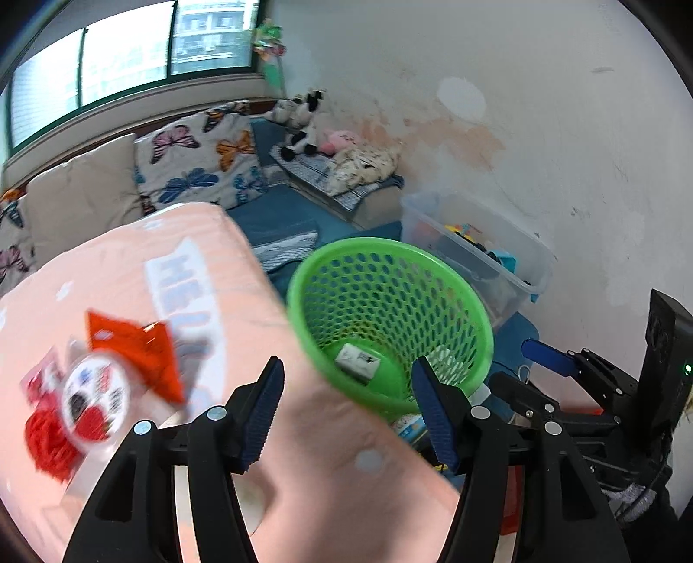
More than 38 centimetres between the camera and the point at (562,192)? yes
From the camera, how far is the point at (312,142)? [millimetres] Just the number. 1052
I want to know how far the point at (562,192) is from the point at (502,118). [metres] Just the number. 0.290
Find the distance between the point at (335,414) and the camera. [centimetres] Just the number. 22.2
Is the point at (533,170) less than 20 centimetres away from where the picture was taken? no
